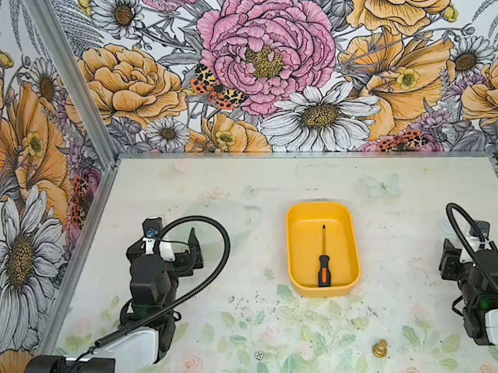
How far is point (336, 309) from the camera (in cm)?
93.0
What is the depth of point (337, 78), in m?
1.083
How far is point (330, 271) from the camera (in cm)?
97.7
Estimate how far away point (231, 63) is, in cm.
104.6
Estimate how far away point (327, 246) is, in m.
1.032
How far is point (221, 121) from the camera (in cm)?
119.0
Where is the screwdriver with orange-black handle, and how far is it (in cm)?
(324, 280), 94.4 cm
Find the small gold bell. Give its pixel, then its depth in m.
(379, 350), 0.850 m
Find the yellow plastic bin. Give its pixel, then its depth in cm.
(305, 233), 105.4 cm
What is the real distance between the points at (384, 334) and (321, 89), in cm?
63.4
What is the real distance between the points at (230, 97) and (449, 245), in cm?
67.1
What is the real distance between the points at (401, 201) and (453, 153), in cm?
29.3
